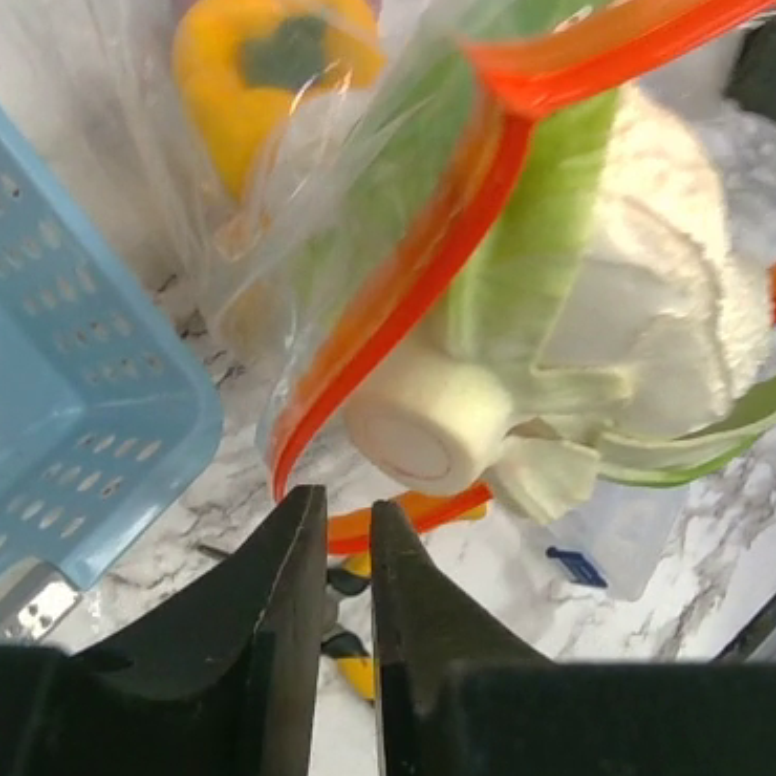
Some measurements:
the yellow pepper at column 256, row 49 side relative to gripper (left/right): left
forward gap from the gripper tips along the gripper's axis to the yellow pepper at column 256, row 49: 6.7 inches
